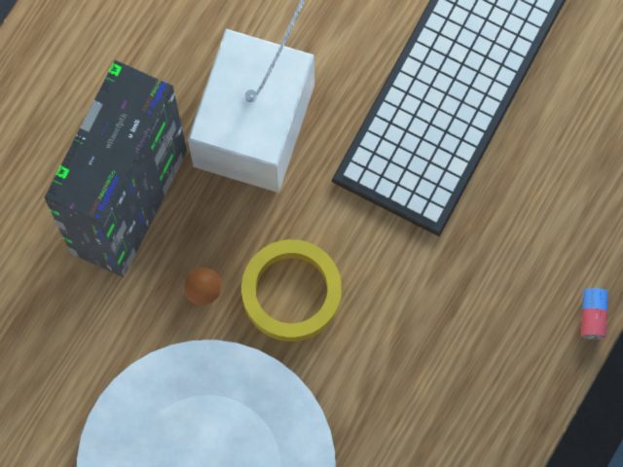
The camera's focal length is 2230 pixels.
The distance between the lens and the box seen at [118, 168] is 2.15 m.
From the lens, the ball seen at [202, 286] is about 2.32 m away.
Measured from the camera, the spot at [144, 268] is 2.36 m away.
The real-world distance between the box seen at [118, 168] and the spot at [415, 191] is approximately 0.37 m.
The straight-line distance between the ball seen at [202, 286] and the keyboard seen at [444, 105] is 0.33 m.
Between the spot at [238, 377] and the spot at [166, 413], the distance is 0.08 m.
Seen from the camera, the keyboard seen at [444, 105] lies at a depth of 2.39 m.
